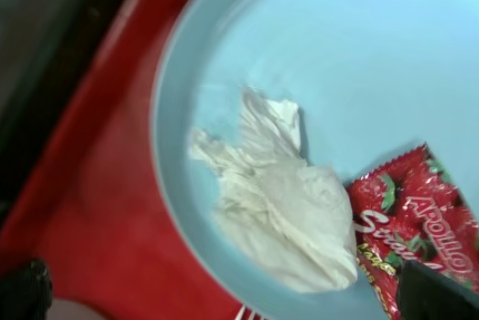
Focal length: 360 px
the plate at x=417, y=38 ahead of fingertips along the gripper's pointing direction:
95 mm
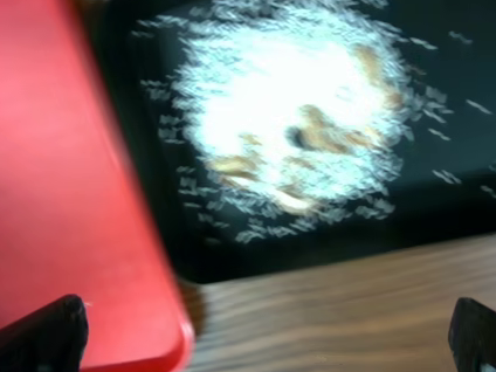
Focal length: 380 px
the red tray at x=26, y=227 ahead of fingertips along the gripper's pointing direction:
188 mm
